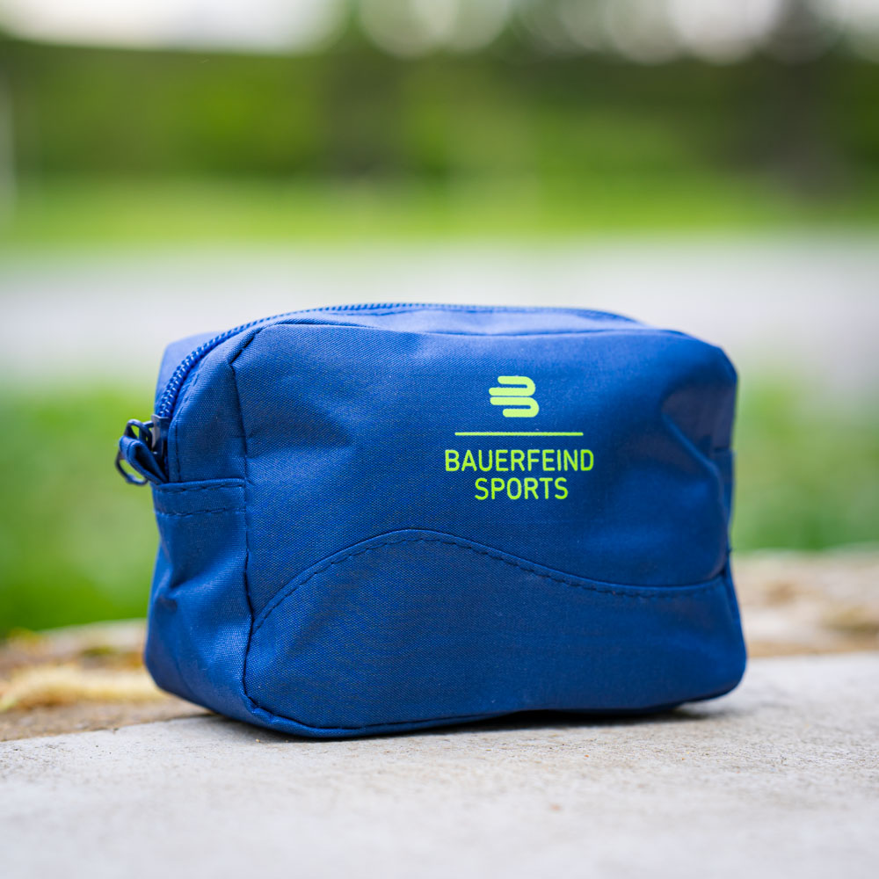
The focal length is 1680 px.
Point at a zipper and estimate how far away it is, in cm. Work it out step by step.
Pixel: (155, 432)
Edges: (119, 439), (601, 313)
Size in pixels = sqrt((601 - 119)**2 + (439 - 313)**2) = 498 px
Actual size ~ 16.0 cm
Depth = focal length * actual size / size in pixels = 1680 * 16.0 / 498 = 54.0 cm
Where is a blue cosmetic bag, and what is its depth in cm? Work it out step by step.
Pixel: (439, 516)
Edges: (157, 520), (729, 512)
Size in pixels = sqrt((729 - 157)**2 + (520 - 512)**2) = 572 px
Actual size ~ 18.1 cm
Depth = focal length * actual size / size in pixels = 1680 * 18.1 / 572 = 53.2 cm
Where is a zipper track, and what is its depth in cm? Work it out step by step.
Pixel: (228, 334)
Edges: (168, 380), (618, 316)
Size in pixels = sqrt((618 - 168)**2 + (380 - 316)**2) = 455 px
Actual size ~ 14.6 cm
Depth = focal length * actual size / size in pixels = 1680 * 14.6 / 455 = 53.9 cm
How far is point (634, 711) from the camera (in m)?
0.56
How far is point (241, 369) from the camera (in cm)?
52.0
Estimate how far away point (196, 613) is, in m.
0.53
